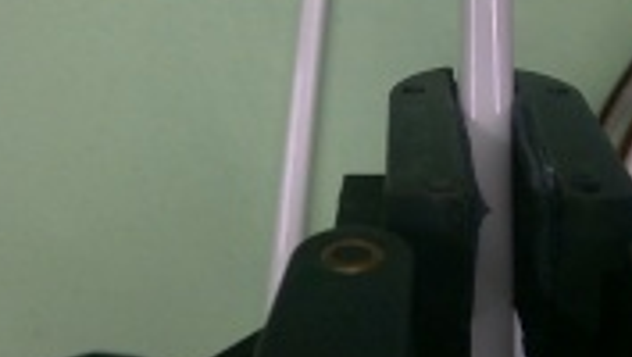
Q: i need the depth for the spot at (283, 348)
A. 30mm
B. 62mm
A: B.
Q: Measure how much further back the spot at (348, 73) is relative to the spot at (323, 333).
A. 247mm
B. 125mm
A: B.
Q: Tell me how far into the scene the spot at (191, 301) sits, measured from the camera.
A. 425mm
B. 88mm
C. 40mm
D. 194mm
A: D.
